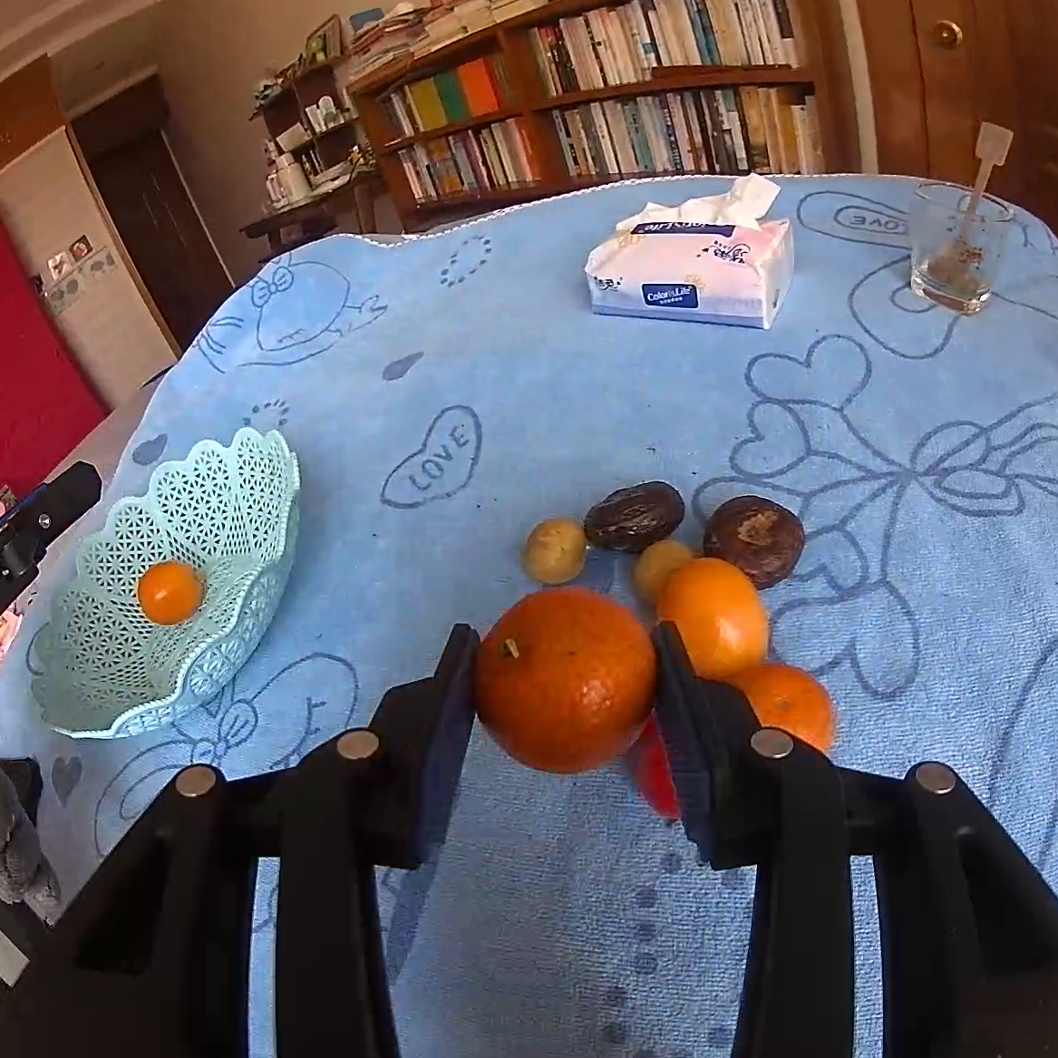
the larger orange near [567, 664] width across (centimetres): 3.5
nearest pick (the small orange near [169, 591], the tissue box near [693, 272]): small orange
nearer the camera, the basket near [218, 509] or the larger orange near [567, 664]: larger orange
